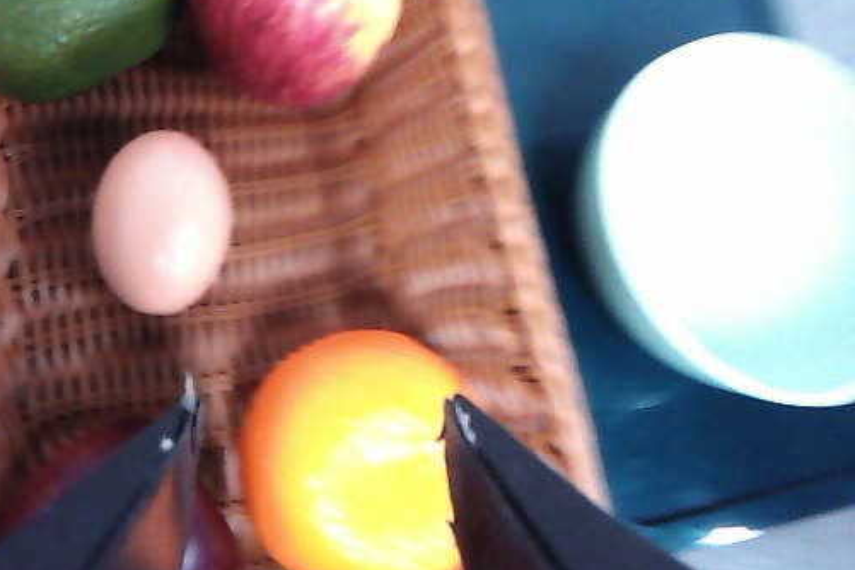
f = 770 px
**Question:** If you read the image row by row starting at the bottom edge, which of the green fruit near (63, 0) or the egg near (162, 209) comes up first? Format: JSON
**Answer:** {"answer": "the egg"}

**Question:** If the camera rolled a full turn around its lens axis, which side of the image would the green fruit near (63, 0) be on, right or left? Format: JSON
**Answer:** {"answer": "left"}

